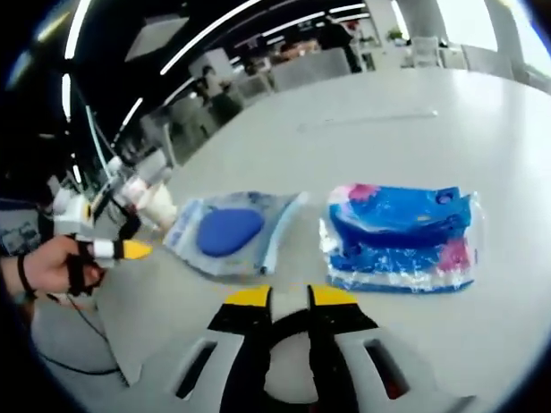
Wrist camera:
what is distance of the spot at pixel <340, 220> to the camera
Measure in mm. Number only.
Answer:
148
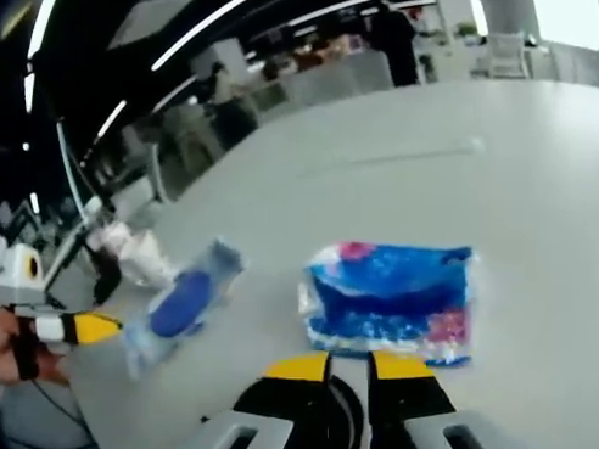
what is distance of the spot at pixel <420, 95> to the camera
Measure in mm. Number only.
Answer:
637
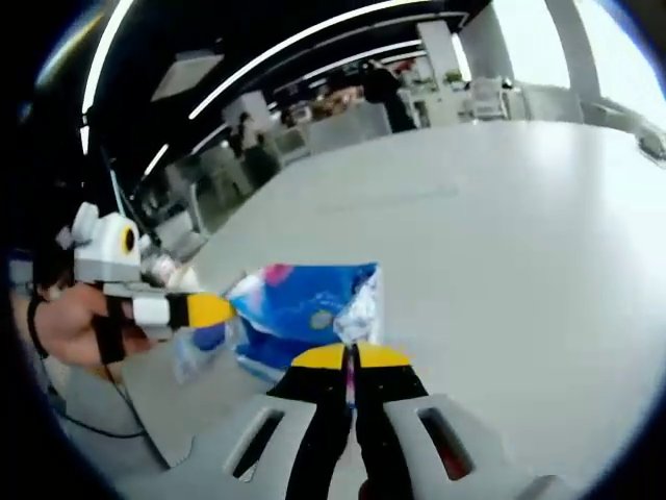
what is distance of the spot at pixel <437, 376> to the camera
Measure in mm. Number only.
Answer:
151
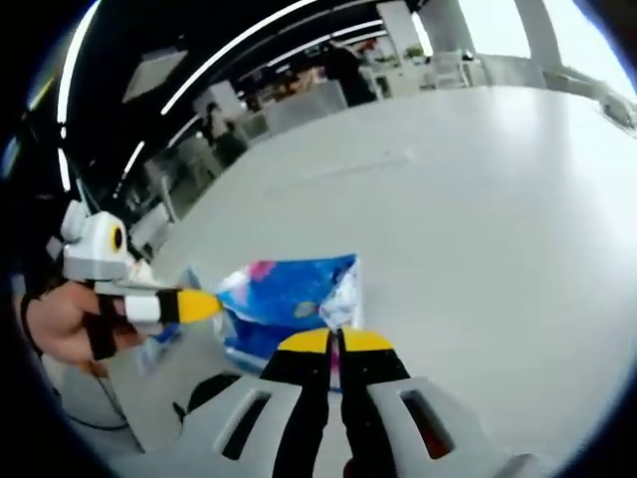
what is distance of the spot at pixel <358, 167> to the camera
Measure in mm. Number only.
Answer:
343
